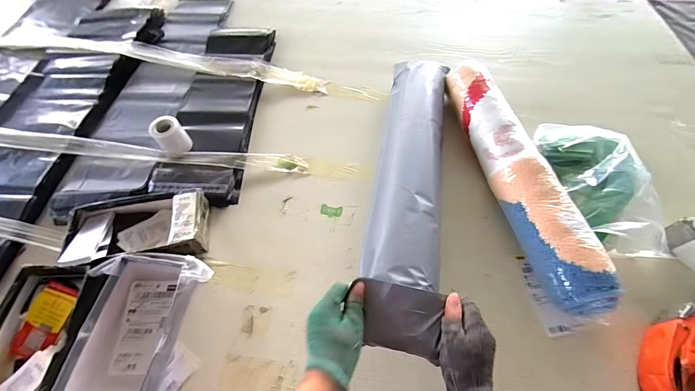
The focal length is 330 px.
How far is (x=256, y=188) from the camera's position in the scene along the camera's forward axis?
63.4 cm

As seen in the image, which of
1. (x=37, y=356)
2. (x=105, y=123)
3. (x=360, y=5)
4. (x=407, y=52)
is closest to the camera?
(x=37, y=356)

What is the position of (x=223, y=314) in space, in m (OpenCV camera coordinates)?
(-0.193, 0.185, 0.516)

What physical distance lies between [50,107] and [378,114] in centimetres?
68.5

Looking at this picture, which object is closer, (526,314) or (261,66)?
(526,314)

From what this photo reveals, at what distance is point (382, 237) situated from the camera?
49.3cm

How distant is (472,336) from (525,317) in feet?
0.577

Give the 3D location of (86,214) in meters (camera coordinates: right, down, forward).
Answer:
(-0.444, 0.032, 0.562)

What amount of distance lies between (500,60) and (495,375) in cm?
68.1

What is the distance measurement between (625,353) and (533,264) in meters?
0.167

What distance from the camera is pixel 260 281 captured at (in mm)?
546

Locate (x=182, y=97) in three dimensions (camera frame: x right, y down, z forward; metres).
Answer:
(-0.364, -0.217, 0.732)

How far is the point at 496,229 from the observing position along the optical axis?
1.923 ft

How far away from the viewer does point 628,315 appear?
0.505 meters

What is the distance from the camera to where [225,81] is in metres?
0.750

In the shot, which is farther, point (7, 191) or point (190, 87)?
point (190, 87)

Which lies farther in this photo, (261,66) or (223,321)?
(261,66)

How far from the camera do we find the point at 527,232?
0.528 meters

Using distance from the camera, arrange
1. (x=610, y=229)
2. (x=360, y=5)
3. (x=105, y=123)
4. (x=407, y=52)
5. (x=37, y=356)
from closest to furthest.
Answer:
(x=37, y=356), (x=610, y=229), (x=105, y=123), (x=407, y=52), (x=360, y=5)

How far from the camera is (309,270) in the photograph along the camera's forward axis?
1.817 ft

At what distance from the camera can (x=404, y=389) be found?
1.514 ft

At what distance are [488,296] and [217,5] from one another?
95.9cm

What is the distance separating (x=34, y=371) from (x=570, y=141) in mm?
917
